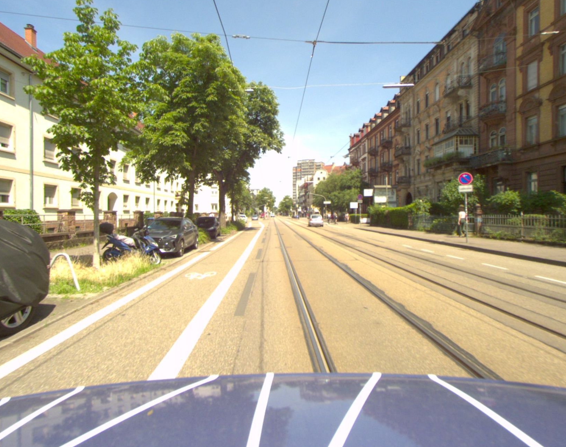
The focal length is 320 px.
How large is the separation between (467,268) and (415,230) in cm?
1760

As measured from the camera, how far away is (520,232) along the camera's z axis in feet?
52.6

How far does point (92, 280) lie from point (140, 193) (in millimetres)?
28538

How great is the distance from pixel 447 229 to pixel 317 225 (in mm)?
15876

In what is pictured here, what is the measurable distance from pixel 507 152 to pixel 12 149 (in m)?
31.9

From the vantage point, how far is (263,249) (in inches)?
580

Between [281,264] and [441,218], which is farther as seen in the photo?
[441,218]

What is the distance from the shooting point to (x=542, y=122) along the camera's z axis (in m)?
21.1

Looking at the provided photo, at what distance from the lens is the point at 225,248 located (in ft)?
52.3

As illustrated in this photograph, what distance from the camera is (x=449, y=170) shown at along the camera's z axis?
28166 mm

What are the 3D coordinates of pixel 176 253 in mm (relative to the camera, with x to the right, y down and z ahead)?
(-3970, 1099, 11581)

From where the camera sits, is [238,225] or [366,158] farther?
[366,158]

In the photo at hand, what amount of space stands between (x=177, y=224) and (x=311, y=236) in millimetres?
11580

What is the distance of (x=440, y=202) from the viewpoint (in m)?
27.2

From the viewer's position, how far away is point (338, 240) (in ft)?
62.5

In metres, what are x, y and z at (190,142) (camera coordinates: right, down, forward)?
(-4.61, -3.99, 15.38)

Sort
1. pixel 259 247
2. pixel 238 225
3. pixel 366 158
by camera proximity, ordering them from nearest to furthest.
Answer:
pixel 259 247
pixel 238 225
pixel 366 158

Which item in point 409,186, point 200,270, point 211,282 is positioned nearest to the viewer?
point 211,282

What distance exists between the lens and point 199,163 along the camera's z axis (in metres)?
17.3

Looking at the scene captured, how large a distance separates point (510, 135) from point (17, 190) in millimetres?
32655

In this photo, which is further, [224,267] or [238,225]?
[238,225]

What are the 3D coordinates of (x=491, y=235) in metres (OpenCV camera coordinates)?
(11.29, 0.64, 17.75)

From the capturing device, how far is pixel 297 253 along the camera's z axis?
12.9 metres
